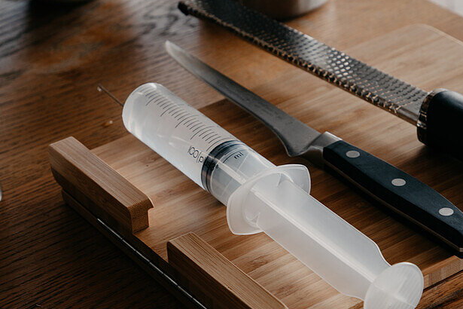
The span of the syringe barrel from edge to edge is 3.9 cm.
